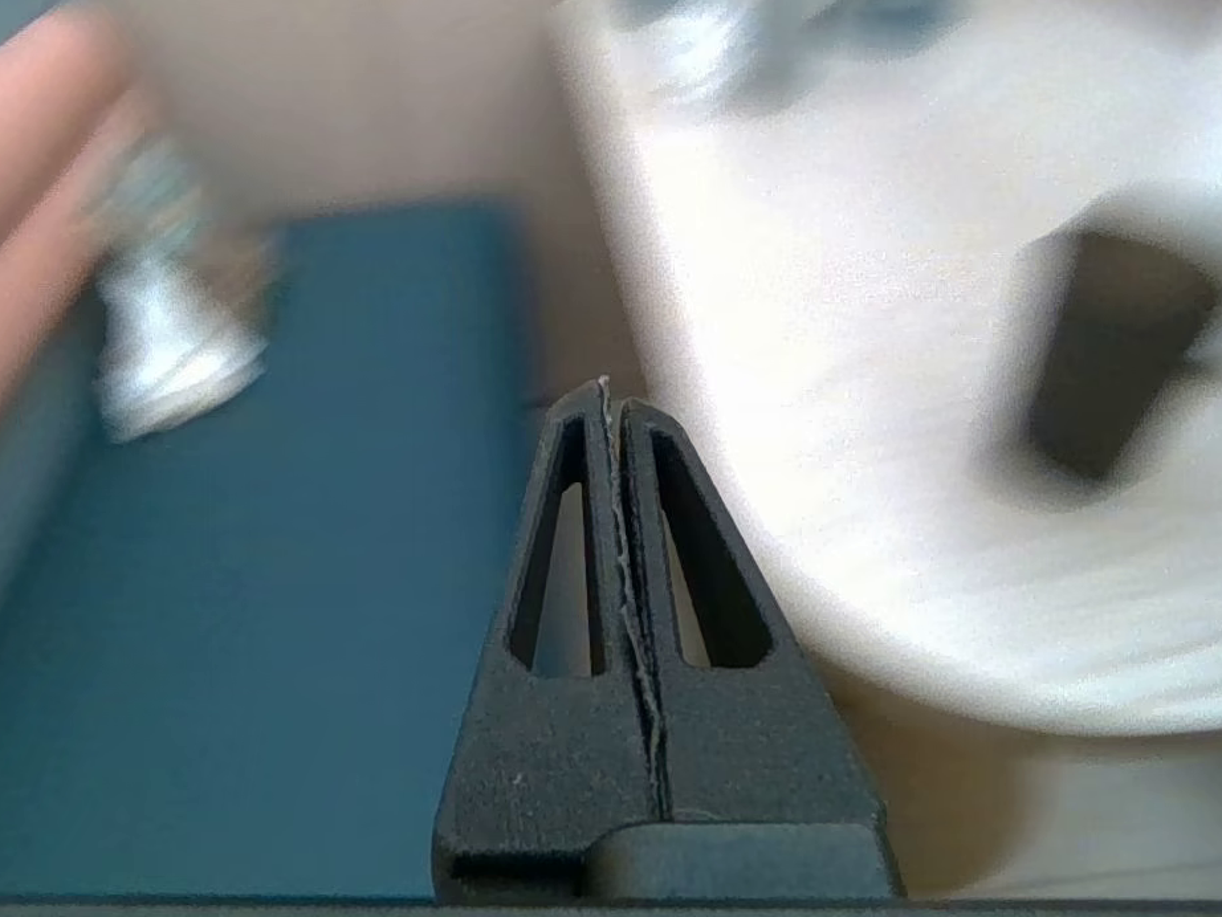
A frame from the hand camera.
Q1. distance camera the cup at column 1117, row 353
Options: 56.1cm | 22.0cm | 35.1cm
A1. 35.1cm

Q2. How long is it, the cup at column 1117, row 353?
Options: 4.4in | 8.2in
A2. 4.4in

